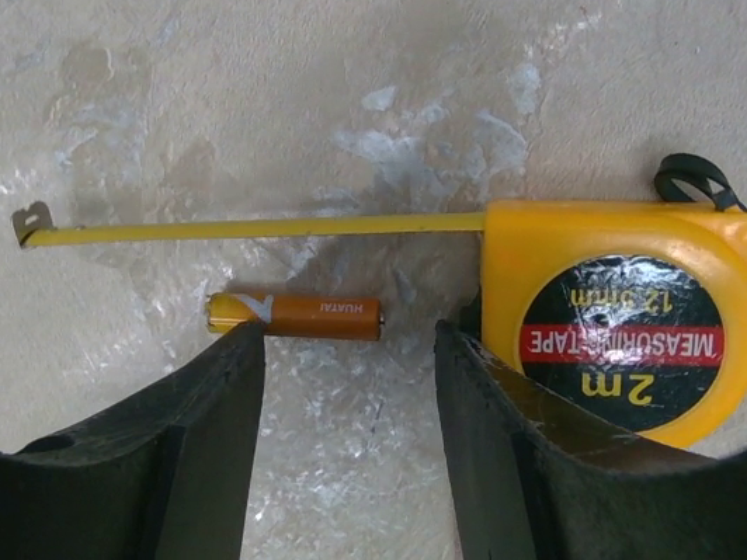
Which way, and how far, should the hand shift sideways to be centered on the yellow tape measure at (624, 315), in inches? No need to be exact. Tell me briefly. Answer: For the yellow tape measure at (624, 315): 2 inches right.
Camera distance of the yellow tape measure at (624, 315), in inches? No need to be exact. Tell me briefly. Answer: 5 inches.
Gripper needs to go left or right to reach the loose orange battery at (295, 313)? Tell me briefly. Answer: Pretty sure it's left.
